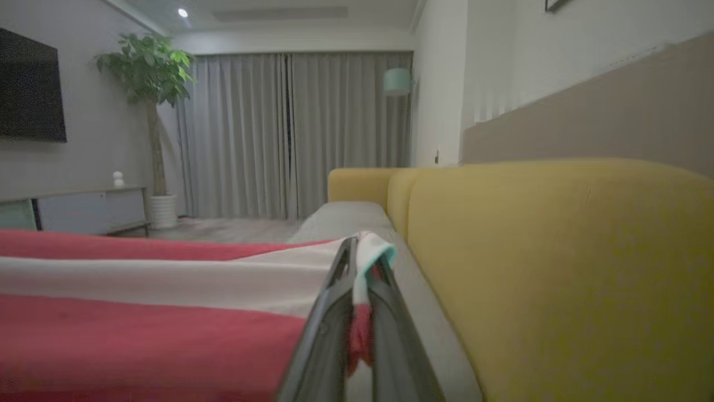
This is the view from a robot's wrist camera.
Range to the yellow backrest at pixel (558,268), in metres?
0.4
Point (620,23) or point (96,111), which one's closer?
point (620,23)
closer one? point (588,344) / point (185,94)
point (588,344)
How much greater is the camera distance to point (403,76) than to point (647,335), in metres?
2.5
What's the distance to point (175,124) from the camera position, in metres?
3.4
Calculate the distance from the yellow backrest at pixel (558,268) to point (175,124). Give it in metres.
4.2
